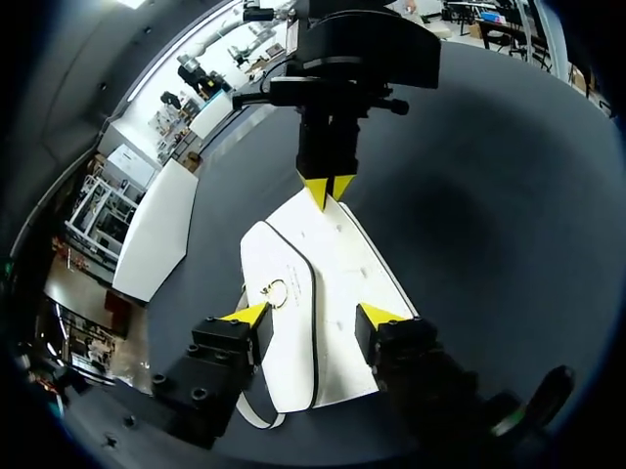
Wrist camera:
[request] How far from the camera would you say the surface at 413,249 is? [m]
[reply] 0.186
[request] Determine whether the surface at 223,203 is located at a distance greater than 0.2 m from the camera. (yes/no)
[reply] yes
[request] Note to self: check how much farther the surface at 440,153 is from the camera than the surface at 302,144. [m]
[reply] 0.056
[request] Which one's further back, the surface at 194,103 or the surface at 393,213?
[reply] surface at 194,103
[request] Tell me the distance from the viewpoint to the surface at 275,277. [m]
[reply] 0.192
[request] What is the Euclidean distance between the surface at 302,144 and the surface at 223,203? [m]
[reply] 0.356
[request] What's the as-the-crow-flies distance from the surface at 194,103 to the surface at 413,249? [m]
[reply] 5.425
